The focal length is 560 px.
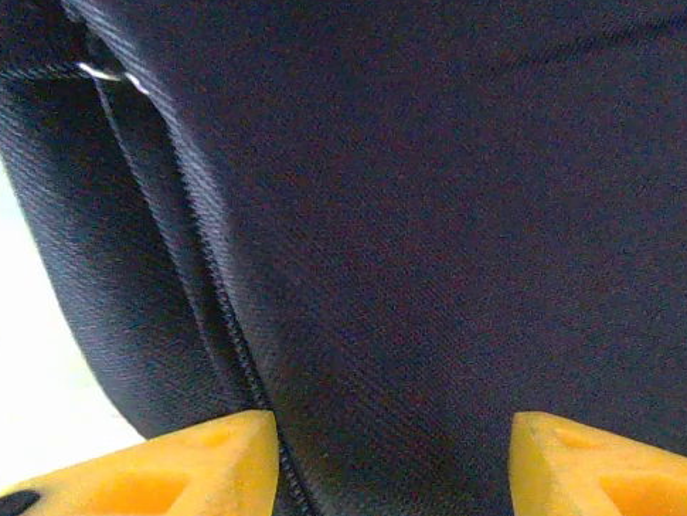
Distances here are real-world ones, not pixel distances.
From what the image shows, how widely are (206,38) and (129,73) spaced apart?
0.042ft

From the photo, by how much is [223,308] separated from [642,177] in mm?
113

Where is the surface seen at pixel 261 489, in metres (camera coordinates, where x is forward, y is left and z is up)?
(0.088, 0.012, -0.035)

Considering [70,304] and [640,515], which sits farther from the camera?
[70,304]

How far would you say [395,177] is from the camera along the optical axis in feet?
0.365

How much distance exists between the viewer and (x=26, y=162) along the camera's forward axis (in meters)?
0.097

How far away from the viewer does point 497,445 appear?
0.384 ft

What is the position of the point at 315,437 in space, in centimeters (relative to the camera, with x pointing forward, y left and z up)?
(9.5, 0.5, -3.0)

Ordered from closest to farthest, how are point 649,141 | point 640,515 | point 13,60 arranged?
point 640,515, point 13,60, point 649,141

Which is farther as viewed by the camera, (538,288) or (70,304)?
(538,288)

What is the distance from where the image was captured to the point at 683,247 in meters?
0.148

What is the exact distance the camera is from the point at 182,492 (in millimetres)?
72

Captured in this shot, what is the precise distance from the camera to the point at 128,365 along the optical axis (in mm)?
104

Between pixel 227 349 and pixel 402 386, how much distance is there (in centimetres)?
3.2

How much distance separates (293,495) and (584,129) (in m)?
0.105

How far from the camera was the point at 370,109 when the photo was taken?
10.9 cm

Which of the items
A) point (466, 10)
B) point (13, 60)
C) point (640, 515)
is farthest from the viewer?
point (466, 10)

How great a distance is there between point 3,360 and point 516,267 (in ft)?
0.388

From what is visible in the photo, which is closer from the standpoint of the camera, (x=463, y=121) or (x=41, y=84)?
(x=41, y=84)

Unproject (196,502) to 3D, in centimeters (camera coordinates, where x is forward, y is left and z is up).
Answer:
(6.6, 1.7, -2.8)

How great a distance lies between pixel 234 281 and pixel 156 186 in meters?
0.022

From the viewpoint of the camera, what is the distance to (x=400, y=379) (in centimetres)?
10.2

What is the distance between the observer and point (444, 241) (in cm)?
11.6
